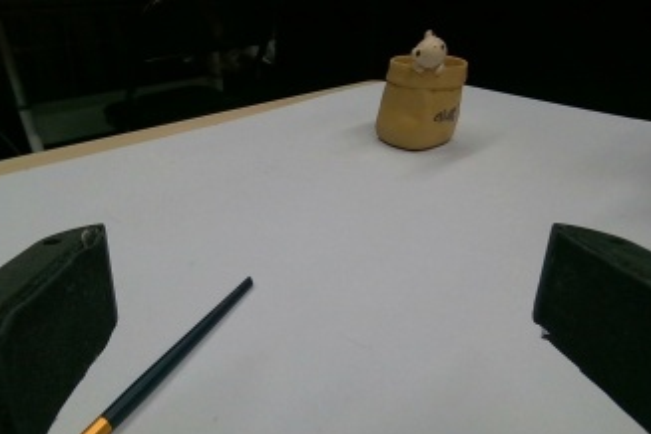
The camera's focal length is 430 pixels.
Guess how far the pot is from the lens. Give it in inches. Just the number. 15.7
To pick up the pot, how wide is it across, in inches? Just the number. 2.9
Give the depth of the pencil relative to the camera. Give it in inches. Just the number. 7.8
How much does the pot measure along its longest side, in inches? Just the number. 4.0
